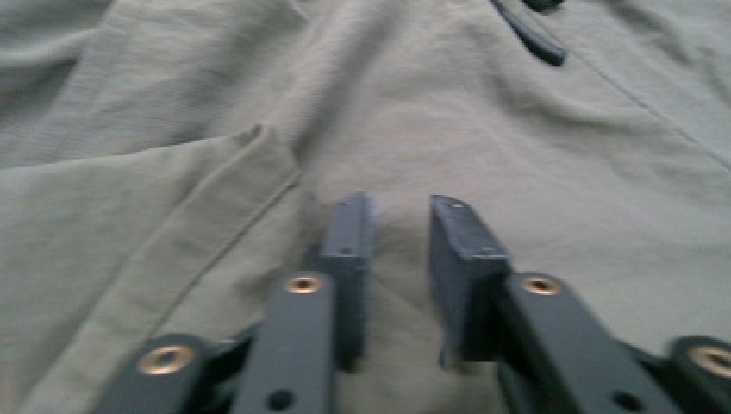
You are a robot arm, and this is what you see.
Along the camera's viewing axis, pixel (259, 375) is 0.053 metres out.
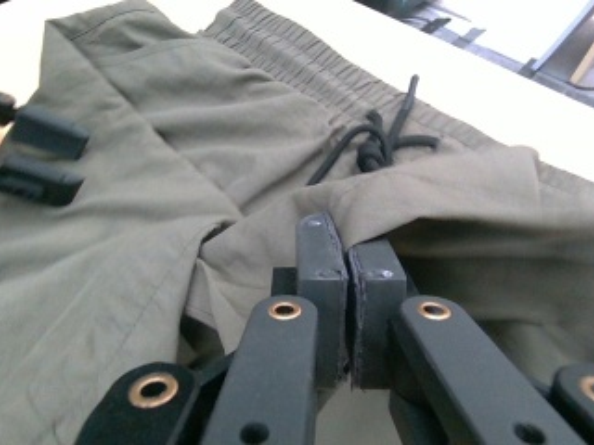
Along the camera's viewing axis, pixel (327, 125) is 0.267 metres out.
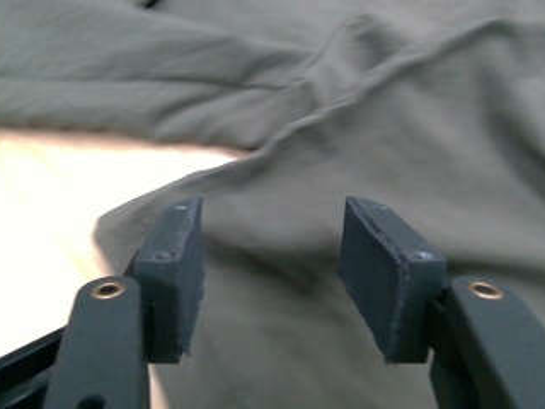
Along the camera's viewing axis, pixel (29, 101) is 0.185 metres out.
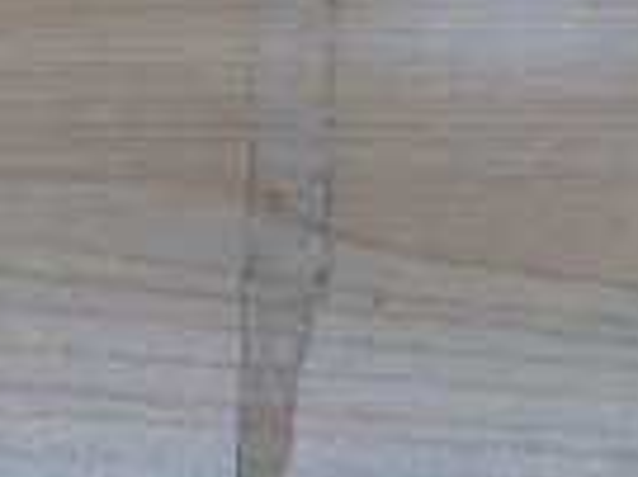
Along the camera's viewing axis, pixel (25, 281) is 0.108 metres out.
